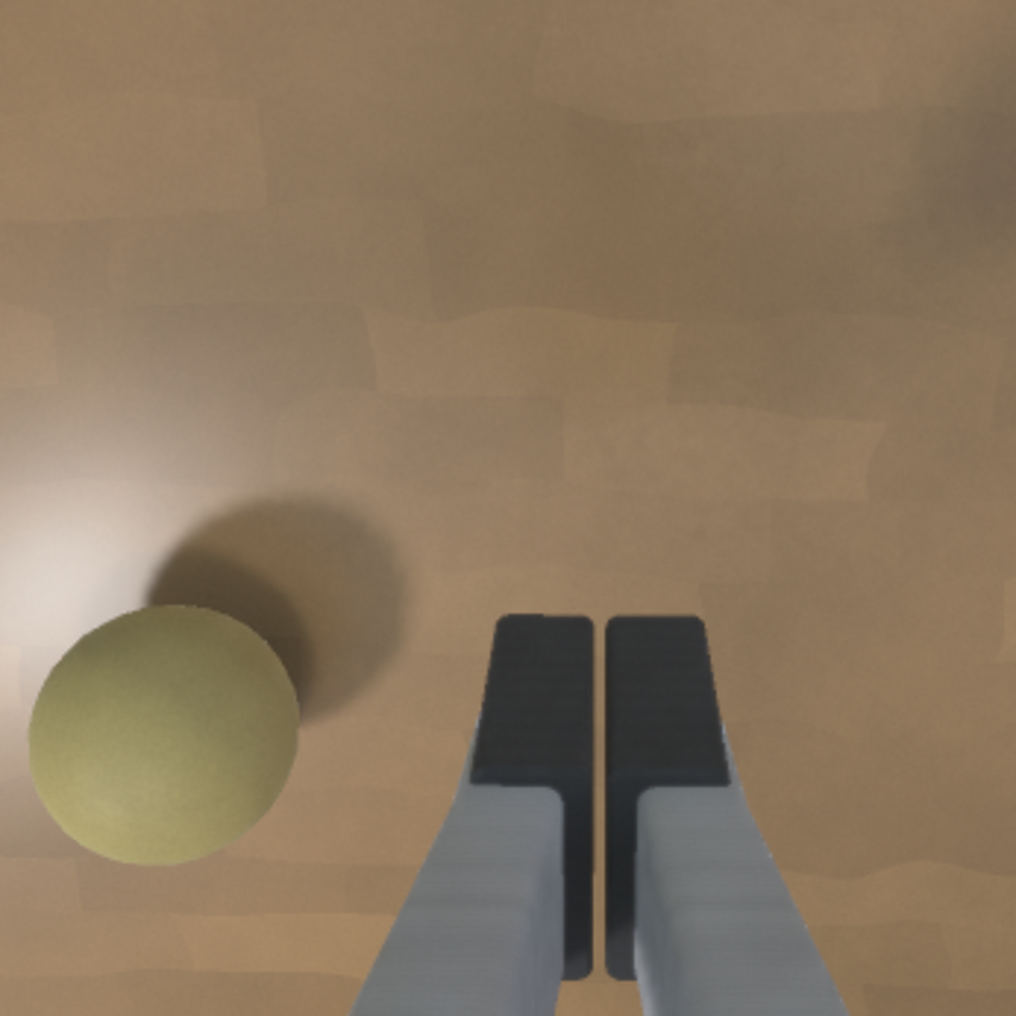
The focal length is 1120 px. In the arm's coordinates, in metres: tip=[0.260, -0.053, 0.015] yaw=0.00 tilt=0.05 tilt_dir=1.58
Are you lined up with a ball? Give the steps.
Ball: pixel (162, 735)
Going straight down, the gripper lands at: (600, 451)
Error right in the image ~ -0.066 m
Error up in the image ~ -0.033 m
Image right, in the arm's axes = (cos(yaw), sin(yaw)) = (cos(0.00), sin(0.00)) = (1.000, 0.000)
Image up, in the arm's axes = (-sin(yaw), cos(yaw)) = (0.000, 1.000)
Move = error right * image right + error up * image up = -0.066 * (1.000, 0.000) + (-0.033) * (0.000, 1.000) = (-0.066, -0.033) m
Target = tip + move = (0.260, -0.053) + (-0.066, -0.033) = (0.194, -0.086) m
Length of the move = sqrt((-0.066)**2 + (-0.033)**2) = 0.074 m
Lined up (within 0.02 m)? 0.074 >= 0.02, so no
